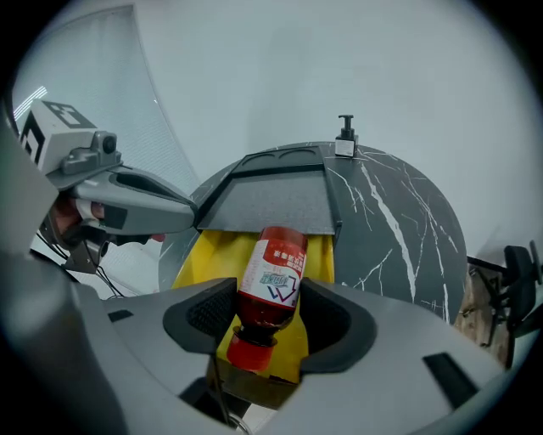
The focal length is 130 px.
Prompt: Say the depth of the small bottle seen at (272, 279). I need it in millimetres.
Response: 81

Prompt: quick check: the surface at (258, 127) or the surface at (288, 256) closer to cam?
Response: surface at (288, 256)

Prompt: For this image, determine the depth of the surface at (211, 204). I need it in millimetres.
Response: 221

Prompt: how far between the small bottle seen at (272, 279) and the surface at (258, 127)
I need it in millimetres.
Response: 768

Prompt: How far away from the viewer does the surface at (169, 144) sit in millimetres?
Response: 664

